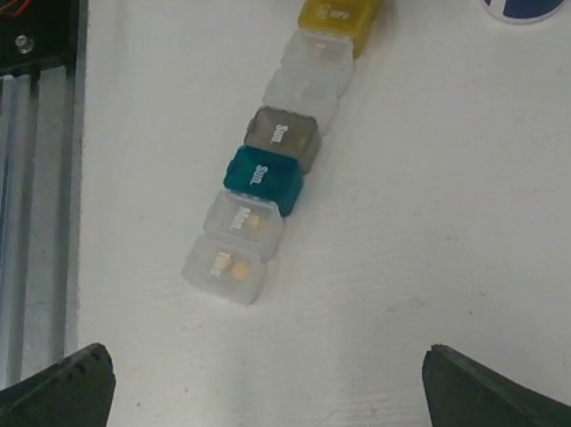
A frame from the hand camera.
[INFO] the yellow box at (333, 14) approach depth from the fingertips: 26 centimetres
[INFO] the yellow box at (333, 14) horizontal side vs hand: right
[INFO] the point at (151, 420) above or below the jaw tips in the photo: below
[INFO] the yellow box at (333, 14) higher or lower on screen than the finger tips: higher
